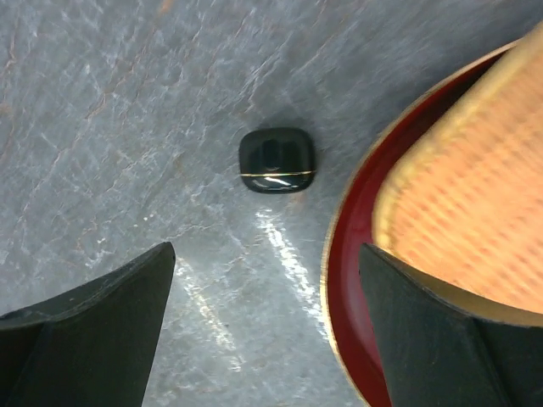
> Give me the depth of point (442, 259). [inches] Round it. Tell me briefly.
8 in.
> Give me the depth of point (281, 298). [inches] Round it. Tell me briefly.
10 in.
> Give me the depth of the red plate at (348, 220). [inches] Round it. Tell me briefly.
9 in.
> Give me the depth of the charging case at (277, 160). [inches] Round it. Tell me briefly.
9 in.
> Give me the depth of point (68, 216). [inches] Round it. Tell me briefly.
12 in.
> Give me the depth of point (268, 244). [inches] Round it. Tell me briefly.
10 in.
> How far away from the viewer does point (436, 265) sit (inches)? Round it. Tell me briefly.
About 8 in.
